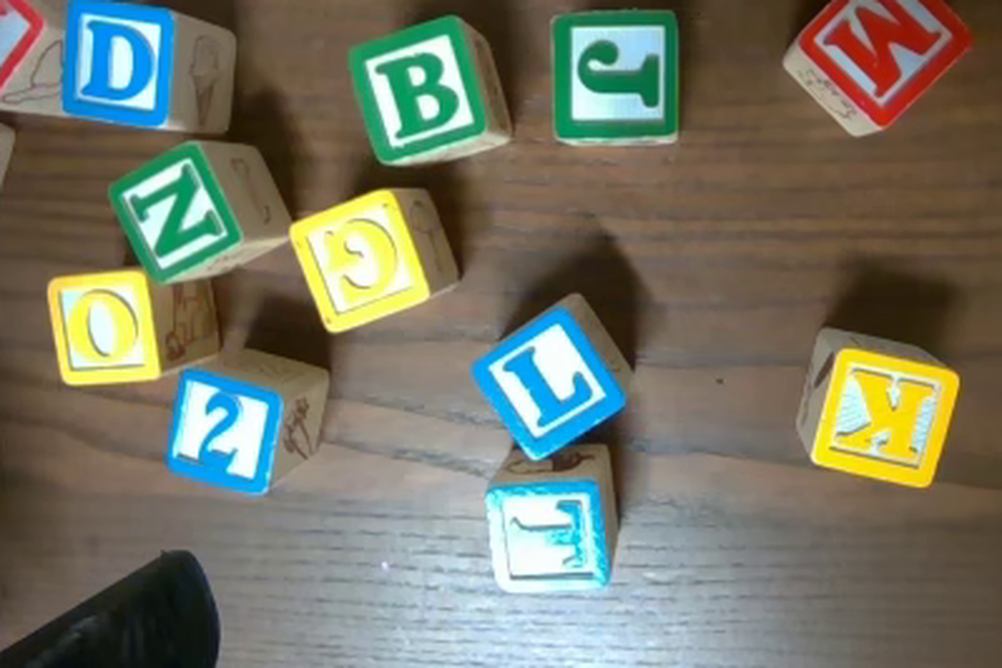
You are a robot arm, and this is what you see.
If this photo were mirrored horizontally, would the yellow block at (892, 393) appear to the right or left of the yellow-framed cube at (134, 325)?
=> left
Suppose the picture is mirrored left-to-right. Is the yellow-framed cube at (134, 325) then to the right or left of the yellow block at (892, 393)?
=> right
